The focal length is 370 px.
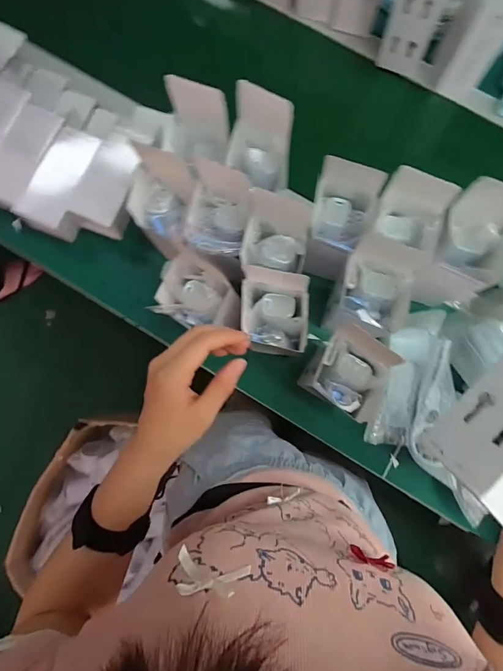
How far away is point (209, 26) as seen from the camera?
0.84m

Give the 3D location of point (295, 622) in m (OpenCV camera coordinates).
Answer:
(0.027, 0.159, 0.218)

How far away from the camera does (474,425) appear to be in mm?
287

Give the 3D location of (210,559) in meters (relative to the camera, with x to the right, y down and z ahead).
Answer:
(-0.024, 0.140, 0.247)

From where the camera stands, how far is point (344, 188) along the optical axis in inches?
17.90

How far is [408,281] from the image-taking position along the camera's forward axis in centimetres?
41.3

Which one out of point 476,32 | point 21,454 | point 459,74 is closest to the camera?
point 476,32

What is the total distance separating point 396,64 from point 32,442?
7.178ft

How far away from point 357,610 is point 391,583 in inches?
1.48

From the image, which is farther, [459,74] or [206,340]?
[459,74]

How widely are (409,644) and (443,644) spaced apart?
0.89 inches

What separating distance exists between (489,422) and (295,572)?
179 mm

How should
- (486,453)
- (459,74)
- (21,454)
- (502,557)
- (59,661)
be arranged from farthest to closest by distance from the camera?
(21,454), (459,74), (502,557), (486,453), (59,661)

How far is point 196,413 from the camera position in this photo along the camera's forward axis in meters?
0.29

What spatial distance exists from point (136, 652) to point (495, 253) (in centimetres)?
50.2

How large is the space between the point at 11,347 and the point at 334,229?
1.93 meters

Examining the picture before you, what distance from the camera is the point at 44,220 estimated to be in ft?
1.89

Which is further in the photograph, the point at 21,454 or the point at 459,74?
the point at 21,454

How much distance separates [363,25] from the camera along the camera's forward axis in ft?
2.05

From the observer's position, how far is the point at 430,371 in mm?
512

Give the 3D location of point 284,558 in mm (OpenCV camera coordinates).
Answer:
(24, 145, 254)

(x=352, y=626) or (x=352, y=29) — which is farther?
(x=352, y=29)

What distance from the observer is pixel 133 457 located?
305 mm
